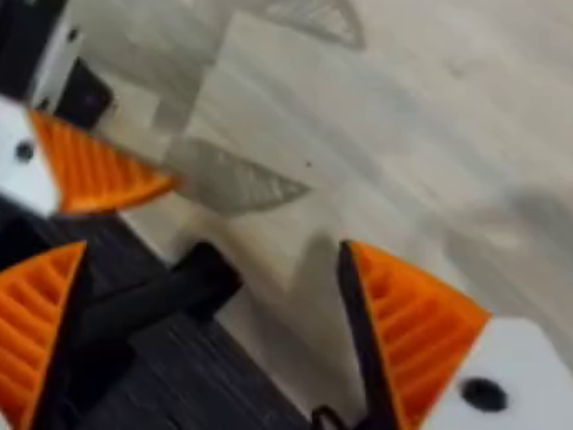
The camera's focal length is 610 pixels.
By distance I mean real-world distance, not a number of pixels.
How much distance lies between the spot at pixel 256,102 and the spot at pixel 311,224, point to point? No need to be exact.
~9 centimeters.

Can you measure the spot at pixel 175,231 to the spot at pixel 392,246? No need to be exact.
~16 centimeters.

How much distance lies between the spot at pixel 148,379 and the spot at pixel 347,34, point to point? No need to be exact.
~99 centimeters.

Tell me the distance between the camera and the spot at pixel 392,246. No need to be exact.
~41 centimeters.

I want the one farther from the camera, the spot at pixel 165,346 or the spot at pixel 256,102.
The spot at pixel 165,346.

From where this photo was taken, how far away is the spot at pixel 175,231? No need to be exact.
~46 centimeters.

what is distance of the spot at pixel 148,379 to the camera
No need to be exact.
~123 centimeters.

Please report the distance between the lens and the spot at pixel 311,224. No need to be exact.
~43 centimeters.

